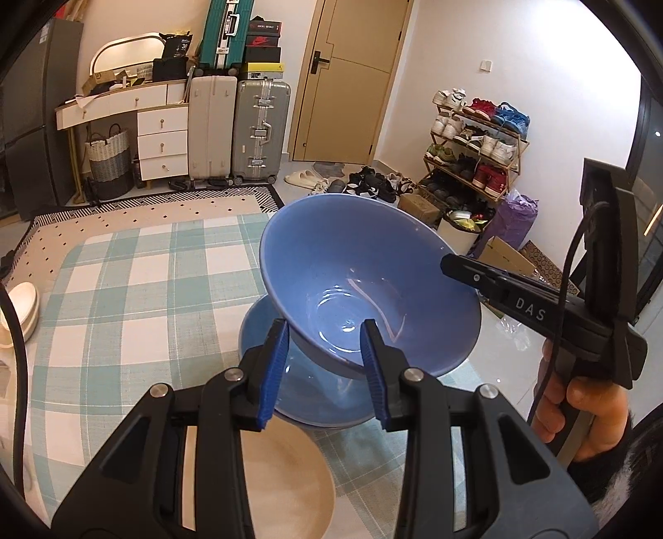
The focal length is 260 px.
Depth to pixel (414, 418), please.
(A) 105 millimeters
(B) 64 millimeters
(B) 64 millimeters
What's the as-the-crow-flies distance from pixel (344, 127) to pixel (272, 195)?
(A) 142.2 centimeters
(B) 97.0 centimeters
(A) 142.2 centimeters
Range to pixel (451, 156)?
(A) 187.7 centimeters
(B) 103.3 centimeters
(A) 187.7 centimeters
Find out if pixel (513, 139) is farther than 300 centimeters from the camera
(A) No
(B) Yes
(A) No
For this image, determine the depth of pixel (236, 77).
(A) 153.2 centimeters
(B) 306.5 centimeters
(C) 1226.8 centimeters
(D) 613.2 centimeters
(A) 153.2 centimeters
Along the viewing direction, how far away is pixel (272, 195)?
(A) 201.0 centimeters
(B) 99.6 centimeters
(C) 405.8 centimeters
(A) 201.0 centimeters
